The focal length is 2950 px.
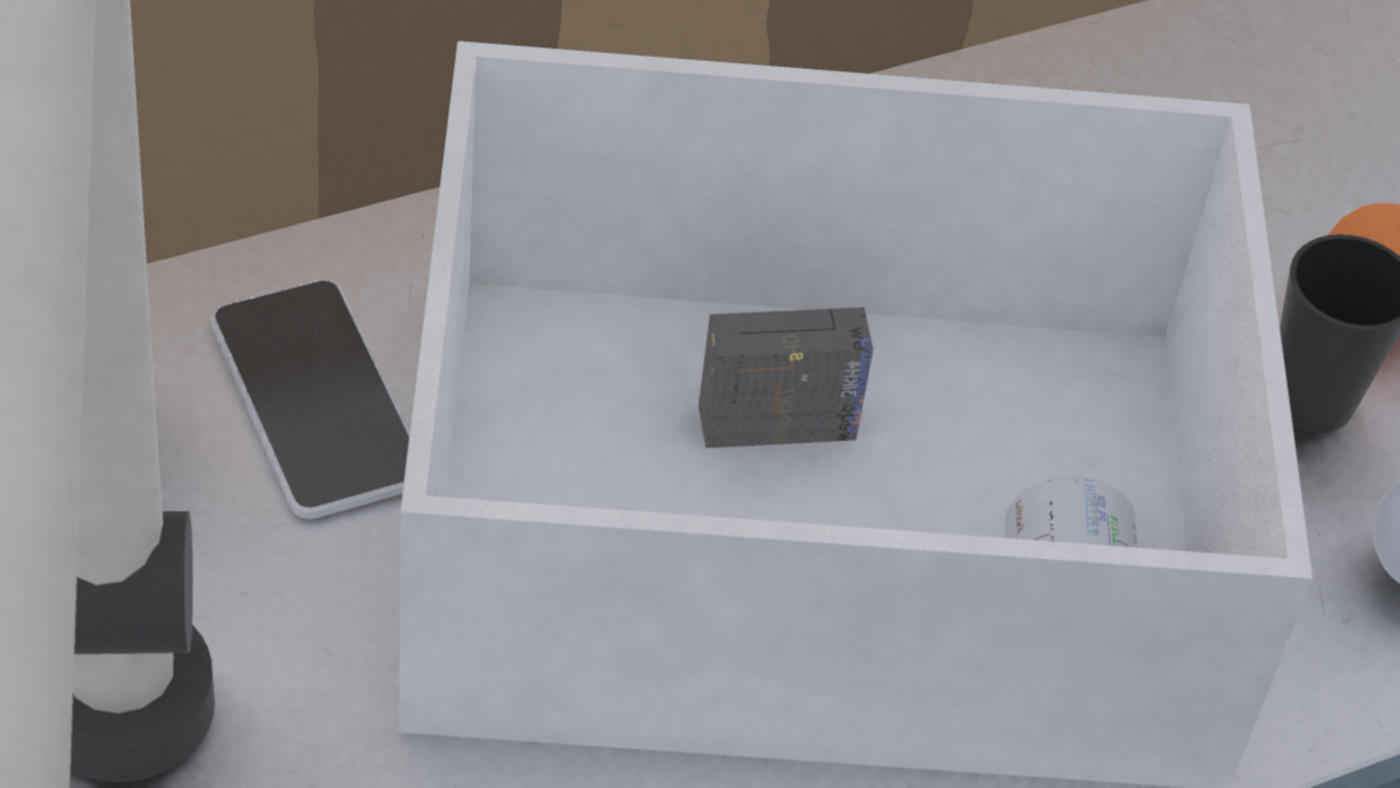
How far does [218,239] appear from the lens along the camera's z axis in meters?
2.060

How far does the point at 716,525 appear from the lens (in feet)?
4.229

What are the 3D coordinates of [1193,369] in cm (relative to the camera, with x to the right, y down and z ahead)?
(25.6, -1.3, 153.2)

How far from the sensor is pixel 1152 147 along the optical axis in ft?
4.932

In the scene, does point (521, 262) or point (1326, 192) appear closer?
point (521, 262)

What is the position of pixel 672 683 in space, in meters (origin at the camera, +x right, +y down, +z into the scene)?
(-0.013, 0.134, 1.371)

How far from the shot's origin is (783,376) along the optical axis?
1497mm

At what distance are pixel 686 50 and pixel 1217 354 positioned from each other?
0.736 metres

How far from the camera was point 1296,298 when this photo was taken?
1.516 m

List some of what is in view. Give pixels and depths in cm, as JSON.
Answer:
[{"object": "cup", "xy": [1331, 346], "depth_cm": 151.8}, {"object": "box", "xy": [784, 377], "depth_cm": 149.8}]

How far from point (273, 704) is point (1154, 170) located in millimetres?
521

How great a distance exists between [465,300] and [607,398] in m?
0.093

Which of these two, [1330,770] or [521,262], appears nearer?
[1330,770]

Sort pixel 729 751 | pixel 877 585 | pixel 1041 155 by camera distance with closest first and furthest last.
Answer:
pixel 877 585
pixel 729 751
pixel 1041 155

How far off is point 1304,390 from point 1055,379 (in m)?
0.131

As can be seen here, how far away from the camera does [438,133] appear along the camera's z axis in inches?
81.76

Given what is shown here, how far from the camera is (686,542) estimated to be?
1290 millimetres

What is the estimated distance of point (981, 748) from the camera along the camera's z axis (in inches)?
55.29
